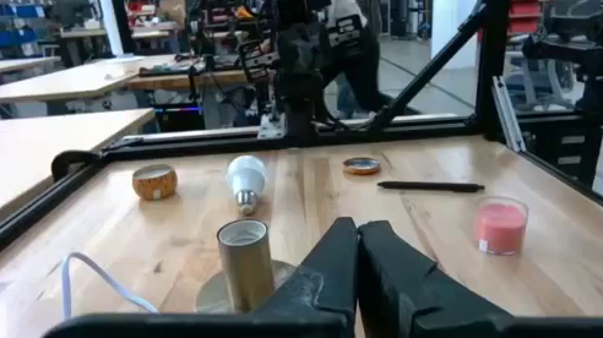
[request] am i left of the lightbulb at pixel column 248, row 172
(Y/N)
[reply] N.
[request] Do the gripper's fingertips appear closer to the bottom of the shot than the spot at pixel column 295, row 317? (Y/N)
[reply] N.
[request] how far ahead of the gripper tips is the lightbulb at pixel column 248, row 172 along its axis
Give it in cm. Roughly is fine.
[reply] 40 cm.
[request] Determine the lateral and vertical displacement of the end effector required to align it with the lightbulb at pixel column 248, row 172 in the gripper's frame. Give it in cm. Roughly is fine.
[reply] Left 11 cm, down 13 cm.
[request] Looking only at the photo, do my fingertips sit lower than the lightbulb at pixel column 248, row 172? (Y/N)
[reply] Y.
